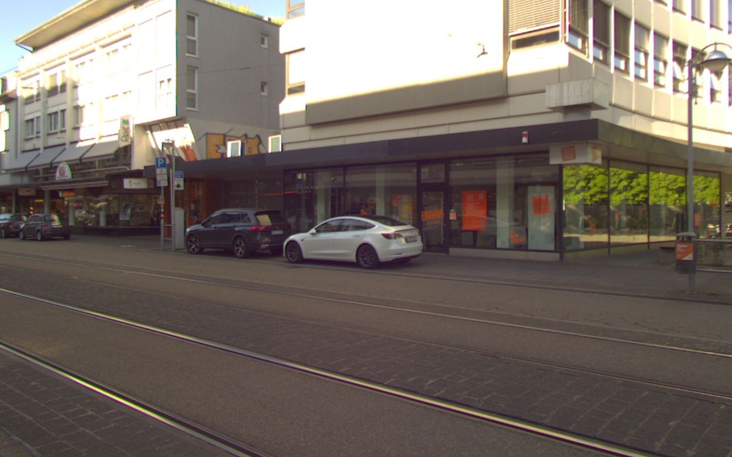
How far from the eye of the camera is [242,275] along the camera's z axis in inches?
526

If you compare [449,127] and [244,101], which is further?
[244,101]

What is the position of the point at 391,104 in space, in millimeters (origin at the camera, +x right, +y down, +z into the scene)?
(895, -4214, 19707)

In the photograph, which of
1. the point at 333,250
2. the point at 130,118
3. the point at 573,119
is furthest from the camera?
the point at 130,118

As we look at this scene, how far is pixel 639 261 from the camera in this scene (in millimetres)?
15560

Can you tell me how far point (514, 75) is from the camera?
17043 millimetres

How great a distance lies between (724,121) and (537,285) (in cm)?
1895

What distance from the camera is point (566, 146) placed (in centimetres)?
1483

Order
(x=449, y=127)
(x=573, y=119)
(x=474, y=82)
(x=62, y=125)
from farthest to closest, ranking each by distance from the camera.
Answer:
1. (x=62, y=125)
2. (x=449, y=127)
3. (x=474, y=82)
4. (x=573, y=119)

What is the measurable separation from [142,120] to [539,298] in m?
27.0

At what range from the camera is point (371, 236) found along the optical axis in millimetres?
15342

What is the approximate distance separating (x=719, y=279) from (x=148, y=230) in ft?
97.8

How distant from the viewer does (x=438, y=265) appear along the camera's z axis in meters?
15.6

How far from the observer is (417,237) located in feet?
51.5

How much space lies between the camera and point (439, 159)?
18978 mm

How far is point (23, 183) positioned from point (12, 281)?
35853 mm

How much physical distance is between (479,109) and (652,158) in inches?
277

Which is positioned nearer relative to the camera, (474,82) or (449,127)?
(474,82)

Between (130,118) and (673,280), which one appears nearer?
(673,280)

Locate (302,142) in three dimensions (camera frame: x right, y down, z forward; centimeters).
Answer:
(-264, -344, 2318)

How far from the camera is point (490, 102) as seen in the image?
57.9ft

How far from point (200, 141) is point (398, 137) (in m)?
14.3

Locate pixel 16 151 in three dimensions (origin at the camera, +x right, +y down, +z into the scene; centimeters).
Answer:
(-2734, -582, 4341)
